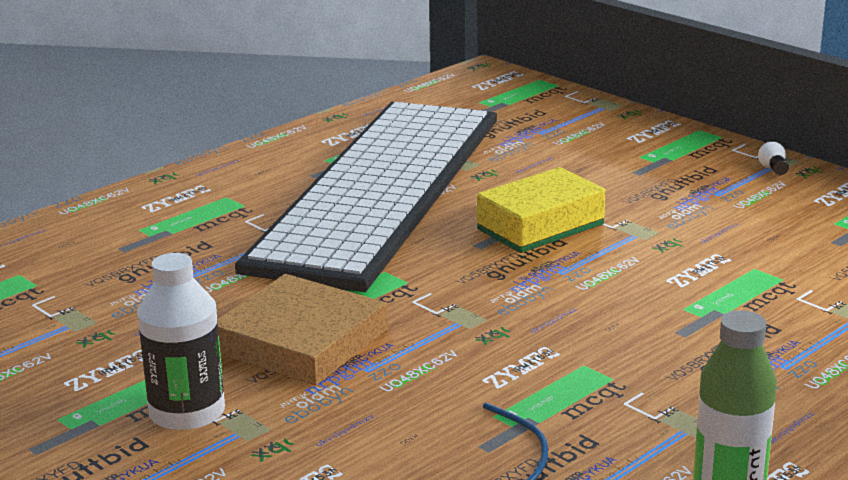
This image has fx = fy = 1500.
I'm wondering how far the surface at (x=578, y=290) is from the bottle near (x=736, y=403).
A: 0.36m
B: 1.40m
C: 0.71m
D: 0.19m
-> A
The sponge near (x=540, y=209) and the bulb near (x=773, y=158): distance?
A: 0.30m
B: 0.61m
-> A
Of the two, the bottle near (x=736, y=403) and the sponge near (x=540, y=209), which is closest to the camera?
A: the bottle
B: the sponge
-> A
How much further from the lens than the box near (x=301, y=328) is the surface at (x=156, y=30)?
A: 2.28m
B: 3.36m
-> B
